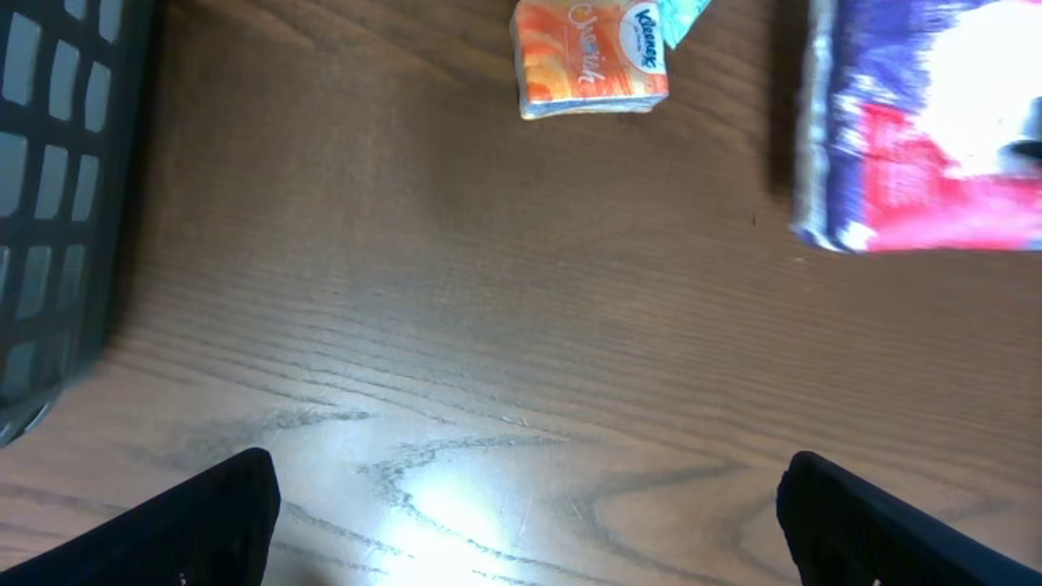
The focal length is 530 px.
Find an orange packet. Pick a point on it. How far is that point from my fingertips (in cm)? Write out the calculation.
Where the fingertips would meet: pixel (519, 481), depth ≈ 9.5 cm
Orange packet: pixel (588, 43), depth ≈ 24.9 cm
Ahead = object depth − fingertip depth = 24.9 − 9.5 = 15.4 cm
Right of the fingertips ≈ 3.1 cm
Down from the fingertips ≈ -15.3 cm
Distance = √(ahead² + right² + down²) = √(15.4² + 3.1² + (-15.3)²) = 21.9 cm
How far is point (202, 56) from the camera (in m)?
0.255
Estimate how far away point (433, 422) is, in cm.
28.9
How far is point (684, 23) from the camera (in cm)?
27.8
